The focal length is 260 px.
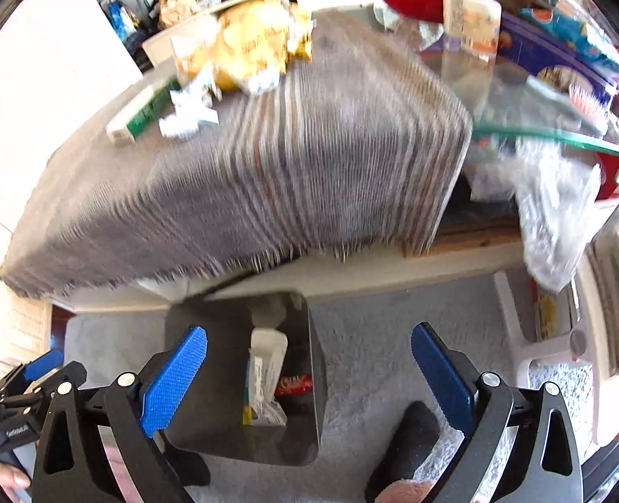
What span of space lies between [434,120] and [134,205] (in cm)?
23.4

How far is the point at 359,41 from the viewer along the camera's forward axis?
223 mm

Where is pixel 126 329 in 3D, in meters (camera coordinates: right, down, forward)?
(-0.509, 0.215, 0.549)

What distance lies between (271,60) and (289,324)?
1.160 ft

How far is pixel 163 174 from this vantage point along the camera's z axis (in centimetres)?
16.6

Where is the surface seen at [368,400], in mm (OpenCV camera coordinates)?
(107, 267, 391)

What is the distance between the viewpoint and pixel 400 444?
0.332 metres

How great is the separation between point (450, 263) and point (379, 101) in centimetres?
38.2

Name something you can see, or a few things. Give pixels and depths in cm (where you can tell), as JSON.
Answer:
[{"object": "yellow wrapper", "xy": [252, 46], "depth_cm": 15.6}, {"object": "white medicine box", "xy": [264, 382], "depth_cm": 34.2}, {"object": "red can", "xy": [292, 384], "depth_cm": 40.4}, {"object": "clear plastic bag", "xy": [555, 220]}, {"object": "white-green box", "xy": [142, 114], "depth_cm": 21.7}, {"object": "white plastic stool", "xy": [555, 340]}]

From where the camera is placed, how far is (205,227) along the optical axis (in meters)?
0.215

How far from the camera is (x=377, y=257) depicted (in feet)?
1.524

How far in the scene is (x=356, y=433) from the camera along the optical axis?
0.368m

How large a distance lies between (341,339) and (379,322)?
3.07 inches

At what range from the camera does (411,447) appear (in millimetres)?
316

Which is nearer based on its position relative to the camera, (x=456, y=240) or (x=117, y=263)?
(x=117, y=263)

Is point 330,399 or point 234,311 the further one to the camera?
point 330,399

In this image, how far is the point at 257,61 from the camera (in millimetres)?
168

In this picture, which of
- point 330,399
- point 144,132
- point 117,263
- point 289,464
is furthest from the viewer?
point 330,399
